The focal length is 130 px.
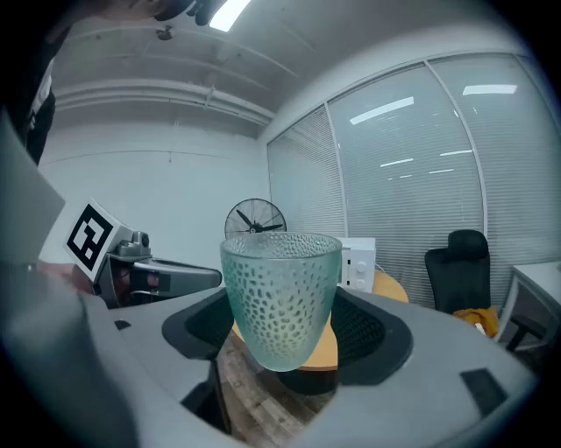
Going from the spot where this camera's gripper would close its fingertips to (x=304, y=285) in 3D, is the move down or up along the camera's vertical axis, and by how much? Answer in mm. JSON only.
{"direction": "up", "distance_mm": 26}

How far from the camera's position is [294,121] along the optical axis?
1435 mm

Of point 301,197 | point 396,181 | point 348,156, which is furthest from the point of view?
point 301,197

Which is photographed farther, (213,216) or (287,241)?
(213,216)

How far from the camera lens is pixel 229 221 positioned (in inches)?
62.38

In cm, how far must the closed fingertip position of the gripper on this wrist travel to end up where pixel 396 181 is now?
114.5

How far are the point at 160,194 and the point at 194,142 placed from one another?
86.0cm

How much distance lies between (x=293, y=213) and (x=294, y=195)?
0.215m

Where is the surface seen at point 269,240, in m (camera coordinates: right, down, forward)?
(-0.010, 0.014, 0.107)

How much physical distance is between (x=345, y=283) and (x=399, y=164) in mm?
931

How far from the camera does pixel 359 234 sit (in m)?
1.027

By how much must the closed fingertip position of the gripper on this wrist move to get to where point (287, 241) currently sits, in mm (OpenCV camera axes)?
(12, -38, 1)

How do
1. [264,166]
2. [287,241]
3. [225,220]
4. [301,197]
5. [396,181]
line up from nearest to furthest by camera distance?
[287,241]
[396,181]
[301,197]
[225,220]
[264,166]

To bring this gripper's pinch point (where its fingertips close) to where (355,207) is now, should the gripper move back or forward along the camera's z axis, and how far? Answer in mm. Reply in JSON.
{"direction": "forward", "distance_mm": 939}

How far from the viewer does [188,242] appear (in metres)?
1.433

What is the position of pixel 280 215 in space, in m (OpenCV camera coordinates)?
(-0.006, -0.087, 1.539)

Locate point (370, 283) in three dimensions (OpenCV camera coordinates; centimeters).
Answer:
(36.3, 24.9, 45.4)

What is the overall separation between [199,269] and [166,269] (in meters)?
0.038

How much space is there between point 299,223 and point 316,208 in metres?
0.288

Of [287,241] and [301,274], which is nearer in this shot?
[301,274]

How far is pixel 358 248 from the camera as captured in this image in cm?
51.4

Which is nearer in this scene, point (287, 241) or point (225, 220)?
point (287, 241)

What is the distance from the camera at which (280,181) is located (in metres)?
1.764

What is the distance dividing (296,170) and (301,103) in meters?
0.909

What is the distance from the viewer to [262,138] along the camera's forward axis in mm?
1965

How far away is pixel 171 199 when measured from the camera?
132.7 centimetres

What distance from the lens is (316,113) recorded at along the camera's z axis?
122.4 cm
